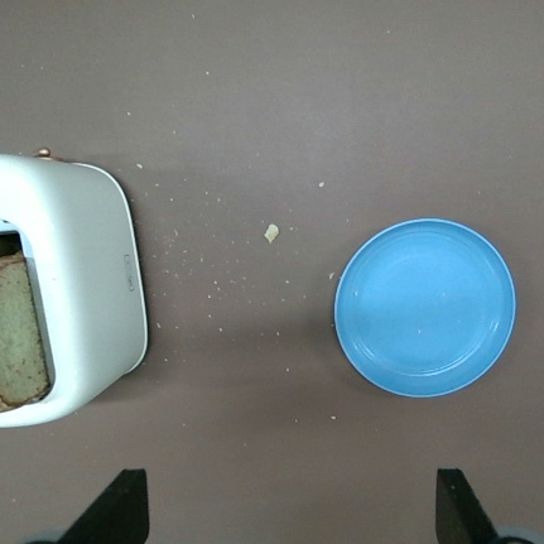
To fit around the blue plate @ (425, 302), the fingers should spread 199 mm.
